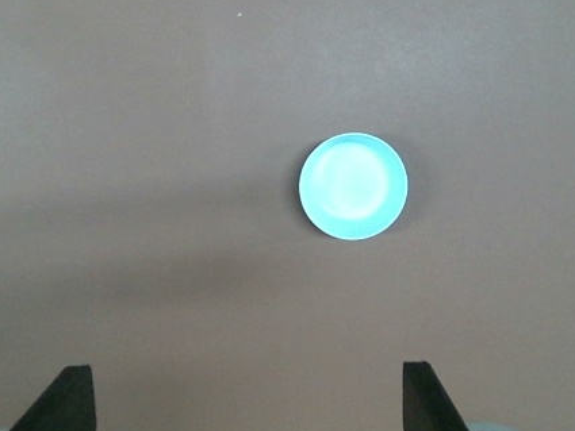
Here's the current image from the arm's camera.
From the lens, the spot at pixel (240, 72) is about 0.597 m away.
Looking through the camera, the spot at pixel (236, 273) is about 0.645 m away.
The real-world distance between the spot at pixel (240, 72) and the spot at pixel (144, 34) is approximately 0.119 m.
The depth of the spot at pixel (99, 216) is 0.634 m.
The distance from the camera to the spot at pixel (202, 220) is 0.633 m.
